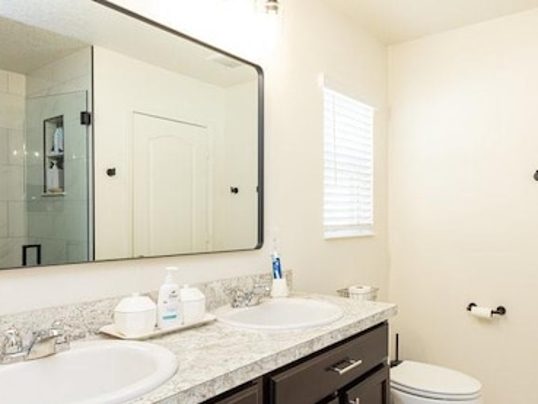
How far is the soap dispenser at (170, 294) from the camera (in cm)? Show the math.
Opposite edges: (168, 267), (168, 329)
Actual size: about 18.6 cm
Size in the image = 329 - 267 = 62 px
Focal length: about 440 px
Distance = focal length * actual size / size in the image = 440 * 18.6 / 62 = 132.0 cm
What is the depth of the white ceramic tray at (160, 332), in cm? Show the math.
Opposite edges: (98, 332), (216, 321)
Actual size: about 34.0 cm
Size in the image = sqrt((216 - 98)^2 + (332 - 321)^2) = 119 px
Distance = focal length * actual size / size in the image = 440 * 34.0 / 119 = 125.7 cm
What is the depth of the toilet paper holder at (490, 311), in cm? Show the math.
Opposite edges: (465, 308), (506, 312)
Actual size: about 23.3 cm
Size in the image = sqrt((506 - 465)^2 + (312 - 308)^2) = 41 px
Distance = focal length * actual size / size in the image = 440 * 23.3 / 41 = 250.0 cm
